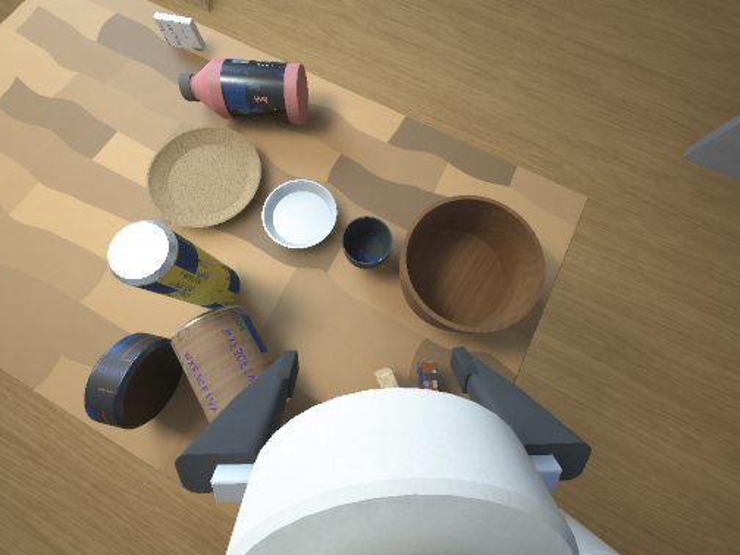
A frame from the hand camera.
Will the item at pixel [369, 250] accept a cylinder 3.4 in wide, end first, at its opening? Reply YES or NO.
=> NO
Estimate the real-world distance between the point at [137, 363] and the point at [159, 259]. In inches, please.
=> 4.1
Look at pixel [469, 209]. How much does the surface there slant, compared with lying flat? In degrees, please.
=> 87
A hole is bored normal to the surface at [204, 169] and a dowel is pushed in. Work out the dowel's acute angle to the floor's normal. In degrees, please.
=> 0
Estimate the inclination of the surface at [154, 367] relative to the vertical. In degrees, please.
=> 0
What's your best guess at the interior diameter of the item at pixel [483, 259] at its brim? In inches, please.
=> 5.2
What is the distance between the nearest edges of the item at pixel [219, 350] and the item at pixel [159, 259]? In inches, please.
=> 0.7
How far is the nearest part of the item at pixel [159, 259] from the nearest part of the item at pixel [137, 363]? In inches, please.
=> 1.5
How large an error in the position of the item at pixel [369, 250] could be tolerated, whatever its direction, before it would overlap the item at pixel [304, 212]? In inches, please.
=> 0.9
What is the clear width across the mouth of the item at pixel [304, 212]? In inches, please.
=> 3.4
